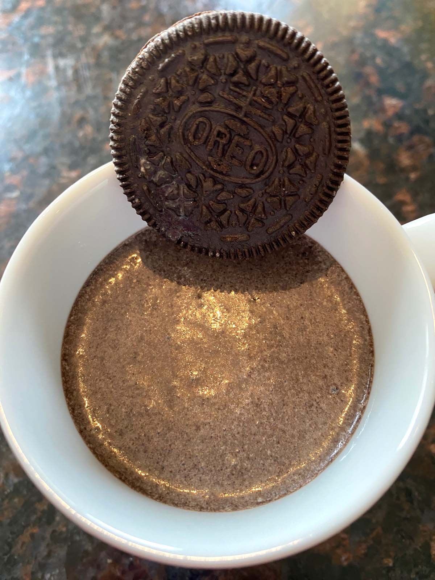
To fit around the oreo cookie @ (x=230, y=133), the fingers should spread 4.5 cm.
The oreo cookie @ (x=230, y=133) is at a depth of 10.8 cm.
